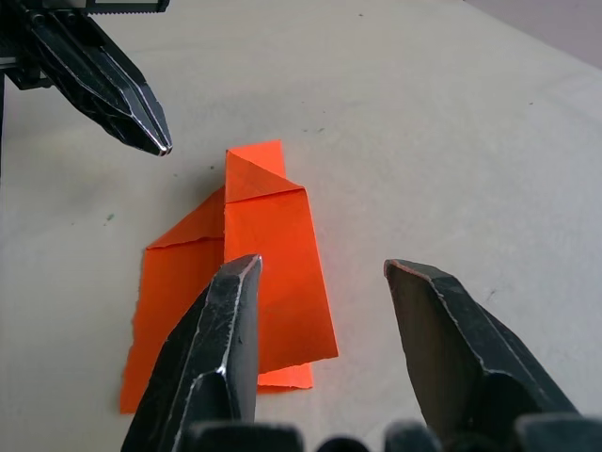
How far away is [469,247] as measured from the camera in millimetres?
177

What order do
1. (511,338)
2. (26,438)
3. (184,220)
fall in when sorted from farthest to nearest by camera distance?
(184,220), (26,438), (511,338)

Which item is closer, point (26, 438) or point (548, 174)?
point (26, 438)

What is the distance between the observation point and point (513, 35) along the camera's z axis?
0.266 metres

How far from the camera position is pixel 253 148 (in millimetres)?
195

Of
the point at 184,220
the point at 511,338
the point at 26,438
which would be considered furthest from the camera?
the point at 184,220

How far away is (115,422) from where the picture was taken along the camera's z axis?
13.6cm

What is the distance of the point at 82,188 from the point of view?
20.9 cm

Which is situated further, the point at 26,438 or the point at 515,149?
the point at 515,149

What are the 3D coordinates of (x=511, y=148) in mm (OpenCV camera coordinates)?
(122, -44, 213)

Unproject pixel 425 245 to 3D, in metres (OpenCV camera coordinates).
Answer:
(0.060, 0.011, 0.178)

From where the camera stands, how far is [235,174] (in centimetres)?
17.1

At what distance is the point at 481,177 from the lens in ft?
0.669

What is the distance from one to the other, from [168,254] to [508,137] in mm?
204

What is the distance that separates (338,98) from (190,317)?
21.6 cm

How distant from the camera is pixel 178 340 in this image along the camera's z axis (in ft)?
0.214

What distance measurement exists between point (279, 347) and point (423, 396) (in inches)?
2.02

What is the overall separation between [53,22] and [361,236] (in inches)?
6.53

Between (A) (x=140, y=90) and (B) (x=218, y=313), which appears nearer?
(B) (x=218, y=313)

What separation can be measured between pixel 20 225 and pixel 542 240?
10.60 inches

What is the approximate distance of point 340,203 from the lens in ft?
0.644

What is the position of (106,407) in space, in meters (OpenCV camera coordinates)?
(-0.076, 0.071, 0.140)

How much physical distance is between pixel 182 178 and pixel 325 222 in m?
0.089
